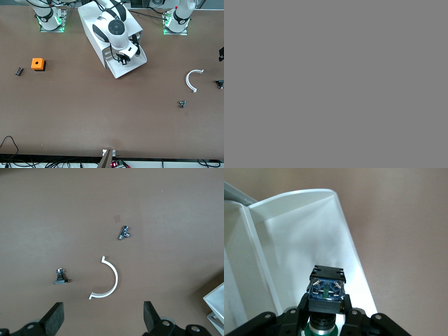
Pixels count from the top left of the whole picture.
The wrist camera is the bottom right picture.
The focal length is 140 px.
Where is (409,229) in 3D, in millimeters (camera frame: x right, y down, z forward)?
(170, -53, 312)

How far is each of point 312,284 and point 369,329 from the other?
0.204 feet

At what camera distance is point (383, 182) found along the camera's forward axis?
0.32 meters

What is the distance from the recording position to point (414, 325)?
12.12 inches

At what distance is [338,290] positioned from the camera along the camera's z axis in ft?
0.43

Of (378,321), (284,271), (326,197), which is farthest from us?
(284,271)

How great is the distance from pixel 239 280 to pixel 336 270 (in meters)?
0.14

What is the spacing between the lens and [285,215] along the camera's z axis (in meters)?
0.26

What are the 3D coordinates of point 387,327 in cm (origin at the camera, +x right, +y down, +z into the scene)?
(3.6, 5.4, 9.6)

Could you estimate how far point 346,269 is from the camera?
24.9 cm

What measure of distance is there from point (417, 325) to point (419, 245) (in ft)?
0.61

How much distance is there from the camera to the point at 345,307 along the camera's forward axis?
0.419 ft

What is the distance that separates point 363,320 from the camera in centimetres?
11.2

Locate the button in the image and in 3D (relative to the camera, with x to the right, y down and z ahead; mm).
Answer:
(326, 290), at (-10, 36, 129)

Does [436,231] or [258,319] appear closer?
[258,319]

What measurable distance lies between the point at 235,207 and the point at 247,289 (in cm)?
11.6

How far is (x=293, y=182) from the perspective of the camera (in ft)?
1.10

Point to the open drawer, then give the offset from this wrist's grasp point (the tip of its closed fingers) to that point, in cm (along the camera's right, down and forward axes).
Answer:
(311, 237), offset (-3.7, -8.8, 9.3)

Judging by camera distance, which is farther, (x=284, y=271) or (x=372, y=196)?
(x=372, y=196)
